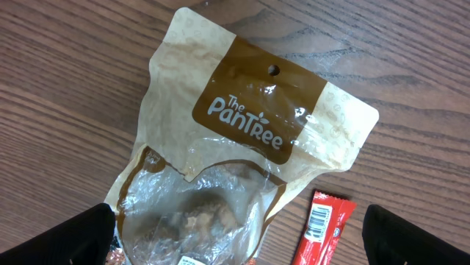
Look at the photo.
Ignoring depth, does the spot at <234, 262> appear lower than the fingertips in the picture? yes
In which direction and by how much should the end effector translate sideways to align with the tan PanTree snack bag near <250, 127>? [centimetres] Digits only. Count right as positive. +1.1
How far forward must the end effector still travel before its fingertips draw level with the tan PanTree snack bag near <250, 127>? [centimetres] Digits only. 6.9
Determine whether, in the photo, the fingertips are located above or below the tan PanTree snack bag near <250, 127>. below
